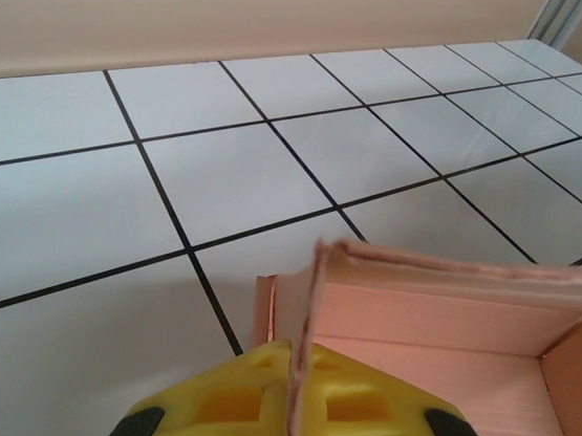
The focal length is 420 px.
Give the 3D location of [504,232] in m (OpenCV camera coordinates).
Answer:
(0.147, 0.010, 0.286)

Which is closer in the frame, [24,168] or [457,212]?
[24,168]

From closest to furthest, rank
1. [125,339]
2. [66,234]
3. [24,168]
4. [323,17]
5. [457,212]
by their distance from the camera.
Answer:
1. [125,339]
2. [66,234]
3. [24,168]
4. [457,212]
5. [323,17]

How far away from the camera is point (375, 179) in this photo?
0.982 feet

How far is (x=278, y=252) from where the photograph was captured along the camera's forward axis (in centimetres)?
23.5

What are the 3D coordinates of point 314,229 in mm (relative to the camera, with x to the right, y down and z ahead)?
(14, 7, 253)

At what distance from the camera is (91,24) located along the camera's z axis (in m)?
0.332

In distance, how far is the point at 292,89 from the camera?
0.366m

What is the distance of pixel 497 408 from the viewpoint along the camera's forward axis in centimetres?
18.9

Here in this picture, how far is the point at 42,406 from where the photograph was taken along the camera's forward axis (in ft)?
0.523

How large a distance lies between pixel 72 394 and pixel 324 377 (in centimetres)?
13.7

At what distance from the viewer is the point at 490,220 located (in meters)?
0.292

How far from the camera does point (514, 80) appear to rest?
18.91 inches

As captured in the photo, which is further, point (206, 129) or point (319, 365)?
point (206, 129)

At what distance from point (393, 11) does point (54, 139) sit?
39.3 cm

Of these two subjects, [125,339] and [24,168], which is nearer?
[125,339]

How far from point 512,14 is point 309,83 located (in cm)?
39.4

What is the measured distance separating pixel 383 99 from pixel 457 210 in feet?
0.470

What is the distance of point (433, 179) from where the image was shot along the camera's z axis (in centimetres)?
31.3

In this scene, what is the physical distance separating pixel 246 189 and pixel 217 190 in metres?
0.019

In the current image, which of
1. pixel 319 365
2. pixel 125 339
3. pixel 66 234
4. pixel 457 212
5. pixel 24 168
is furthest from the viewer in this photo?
pixel 457 212

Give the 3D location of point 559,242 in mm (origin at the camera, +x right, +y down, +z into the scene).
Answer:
(187, 17, 290)

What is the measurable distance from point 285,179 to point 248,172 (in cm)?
2.6
